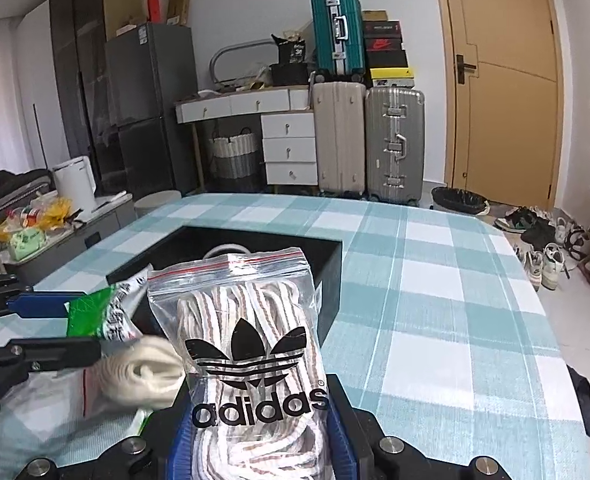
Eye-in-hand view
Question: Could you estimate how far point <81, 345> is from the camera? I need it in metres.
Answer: 0.140 metres.

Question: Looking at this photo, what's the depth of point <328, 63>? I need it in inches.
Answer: 70.0 inches.

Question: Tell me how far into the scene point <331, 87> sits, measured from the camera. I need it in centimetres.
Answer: 179.4 centimetres.

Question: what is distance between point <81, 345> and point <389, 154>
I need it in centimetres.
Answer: 190.3 centimetres.

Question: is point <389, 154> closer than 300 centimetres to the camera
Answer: Yes.

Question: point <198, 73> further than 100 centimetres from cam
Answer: Yes.

